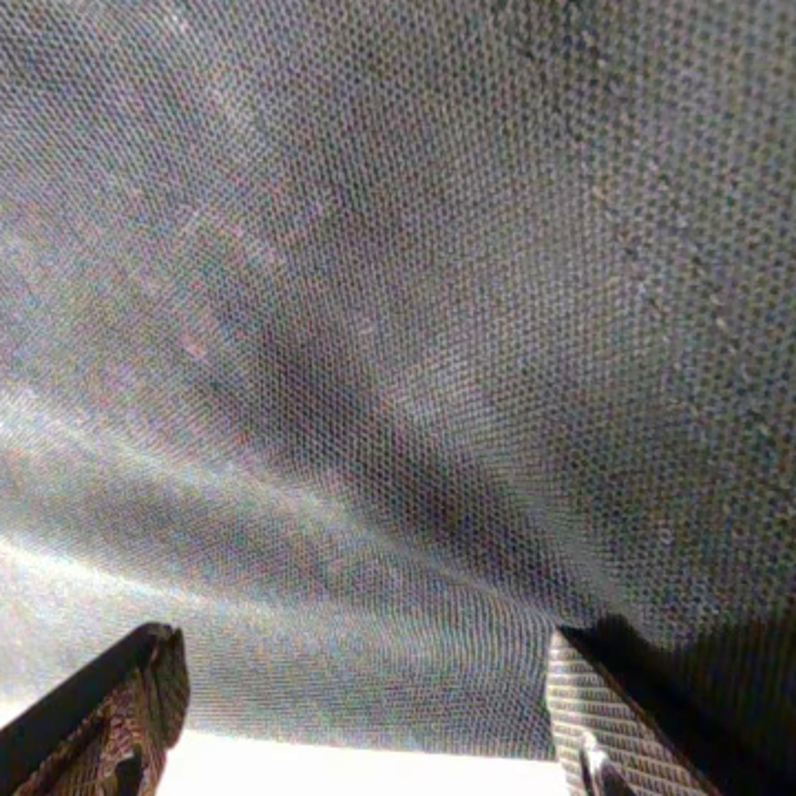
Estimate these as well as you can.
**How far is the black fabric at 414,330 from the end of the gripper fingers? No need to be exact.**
approx 2 in

